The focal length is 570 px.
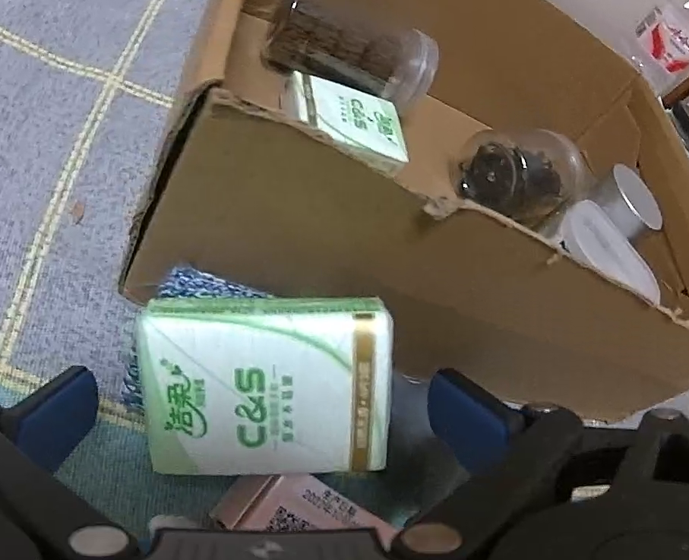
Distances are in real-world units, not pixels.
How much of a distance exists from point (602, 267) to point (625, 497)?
18.0 cm

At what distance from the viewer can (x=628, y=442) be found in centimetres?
9.3

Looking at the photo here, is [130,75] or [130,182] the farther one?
[130,75]

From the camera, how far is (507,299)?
181 millimetres

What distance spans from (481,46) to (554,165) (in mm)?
90

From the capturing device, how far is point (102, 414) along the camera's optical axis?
17.5 centimetres

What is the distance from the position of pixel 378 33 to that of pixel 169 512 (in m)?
0.268

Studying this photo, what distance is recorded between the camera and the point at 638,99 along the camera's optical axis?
35.3 centimetres

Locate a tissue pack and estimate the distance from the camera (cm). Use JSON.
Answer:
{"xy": [352, 121], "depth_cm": 28.5}

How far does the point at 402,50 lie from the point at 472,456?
251 mm

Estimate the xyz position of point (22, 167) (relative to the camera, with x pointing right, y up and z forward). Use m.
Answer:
(-0.129, 0.045, 0.199)

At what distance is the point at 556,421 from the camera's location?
9.8 centimetres

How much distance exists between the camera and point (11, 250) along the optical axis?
0.181 m

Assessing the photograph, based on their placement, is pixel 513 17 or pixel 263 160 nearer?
pixel 263 160

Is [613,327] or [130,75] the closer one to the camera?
[613,327]

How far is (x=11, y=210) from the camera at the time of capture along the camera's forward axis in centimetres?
18.8

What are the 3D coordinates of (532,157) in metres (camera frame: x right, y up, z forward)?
(0.117, 0.073, 0.329)

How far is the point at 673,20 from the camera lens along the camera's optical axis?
42.9 centimetres
